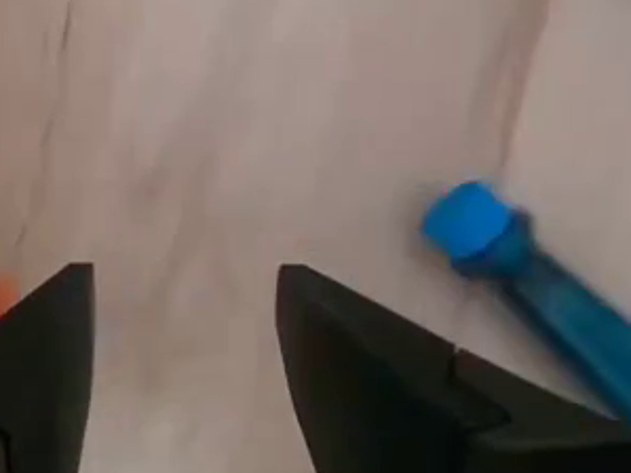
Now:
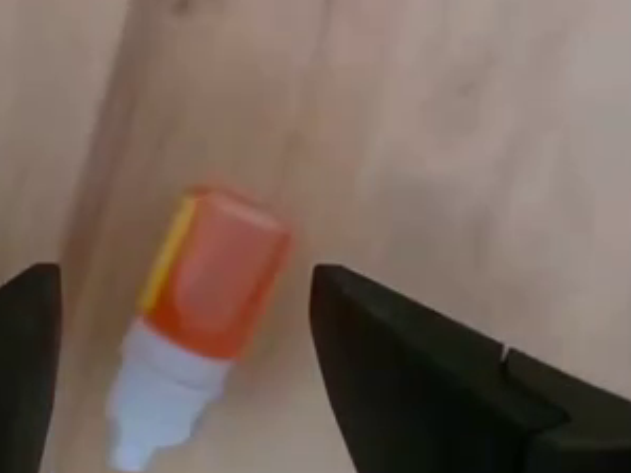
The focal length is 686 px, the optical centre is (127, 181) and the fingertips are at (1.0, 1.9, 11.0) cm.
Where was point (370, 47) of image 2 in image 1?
[79, 166]
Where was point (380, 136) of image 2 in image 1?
[84, 235]
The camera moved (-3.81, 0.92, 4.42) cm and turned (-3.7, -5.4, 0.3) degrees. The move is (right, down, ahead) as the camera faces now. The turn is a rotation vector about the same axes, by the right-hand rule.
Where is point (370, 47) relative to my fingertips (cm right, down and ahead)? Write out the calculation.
Same point in image 1: (79, 166)
Lens distortion: small
With the camera's turn undone = (79, 166) rotated by (3.7, 5.4, -0.3) degrees = (144, 122)
Parallax in x = 144 - 370 = -226 px
Pixels from centre = 144 - 127 = 17 px
Depth = (focal length × move right - pixels from centre × move ahead) / parallax = (686 × (-3.81) - 17 × 4.42) / (-226) = (-2613.66 - 75.14) / (-226) = -2688.8 / (-226) = 11.9 cm
Right of the camera = (x - centre x) × depth / focal length = (370 - 127) × 11.9 / 686 = 4.2 cm
Down from the camera = (y - centre y) × depth / focal length = (47 - 181) × 11.9 / 686 = -2.3 cm
From the fingertips = (right, down, depth) - fingertips = (4.2, -2.3, 11.9) - (1.0, 1.9, 11.0) = (3.2, -4.2, 0.9) cm
If I closed now, would that point be between the fingertips? no
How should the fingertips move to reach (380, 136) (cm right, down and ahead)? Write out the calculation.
Same point in image 1: (84, 235)
Lens distortion: small
With the camera's turn undone = (84, 235) rotated by (3.7, 5.4, -0.3) degrees = (149, 191)
Parallax in x = 149 - 380 = -231 px
Pixels from centre = 149 - 127 = 22 px
Depth = (focal length × move right - pixels from centre × move ahead) / parallax = (686 × (-3.81) - 22 × 4.42) / (-231) = (-2613.66 - 97.24) / (-231) = -2710.9 / (-231) = 11.7 cm
Right of the camera = (x - centre x) × depth / focal length = (380 - 127) × 11.7 / 686 = 4.3 cm
Down from the camera = (y - centre y) × depth / focal length = (136 - 181) × 11.7 / 686 = -0.8 cm
From the fingertips = (right, down, depth) - fingertips = (4.3, -0.8, 11.7) - (1.0, 1.9, 11.0) = (3.3, -2.7, 0.7) cm
If I closed now, would that point be between the fingertips? no
